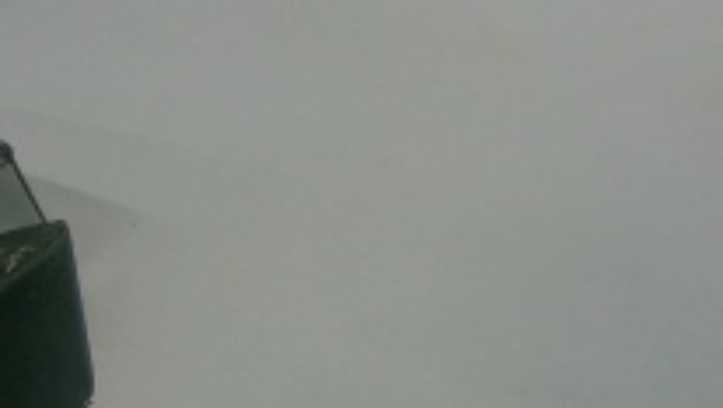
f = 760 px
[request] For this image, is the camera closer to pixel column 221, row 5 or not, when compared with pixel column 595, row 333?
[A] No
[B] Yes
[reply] [A]
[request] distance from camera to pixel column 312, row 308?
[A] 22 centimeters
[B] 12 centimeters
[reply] [A]
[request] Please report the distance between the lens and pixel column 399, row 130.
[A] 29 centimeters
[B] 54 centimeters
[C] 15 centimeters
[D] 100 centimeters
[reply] [A]
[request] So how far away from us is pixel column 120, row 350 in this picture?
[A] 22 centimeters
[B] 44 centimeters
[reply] [A]
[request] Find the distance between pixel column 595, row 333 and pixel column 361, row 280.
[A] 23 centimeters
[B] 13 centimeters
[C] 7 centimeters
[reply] [C]
